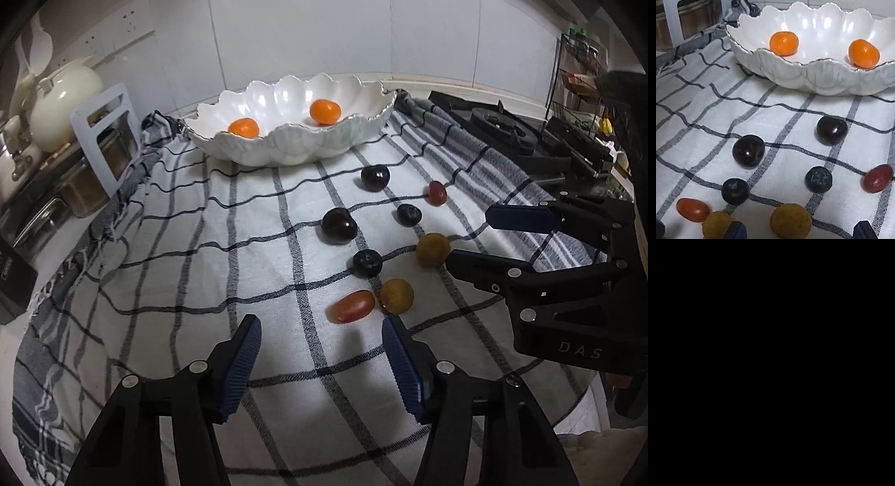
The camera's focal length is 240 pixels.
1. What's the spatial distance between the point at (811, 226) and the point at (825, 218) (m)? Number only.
0.020
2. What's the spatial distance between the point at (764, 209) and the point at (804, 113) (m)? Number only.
0.124
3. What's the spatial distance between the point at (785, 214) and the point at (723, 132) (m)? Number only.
0.125
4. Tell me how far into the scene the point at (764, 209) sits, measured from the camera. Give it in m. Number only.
0.169
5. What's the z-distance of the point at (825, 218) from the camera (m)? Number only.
0.159
